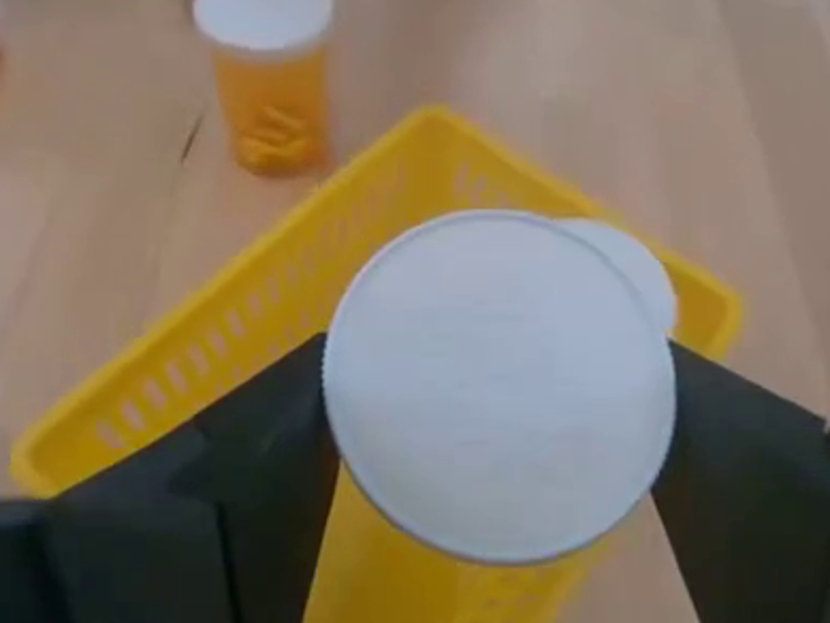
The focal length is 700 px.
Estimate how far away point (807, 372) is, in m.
0.242
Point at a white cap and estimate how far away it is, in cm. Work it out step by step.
Pixel: (261, 3)
Edge pixels: (193, 11), (331, 11)
Span in pixels = 331 − 193 = 138 px
True span ≈ 4.4 cm
Distance from the camera = focal length × true span / span in pixels = 700 × 4.4 / 138 = 22.3 cm
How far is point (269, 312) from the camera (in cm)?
18.9
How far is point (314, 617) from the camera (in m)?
0.196
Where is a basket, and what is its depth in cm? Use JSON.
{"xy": [404, 600], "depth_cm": 20.1}
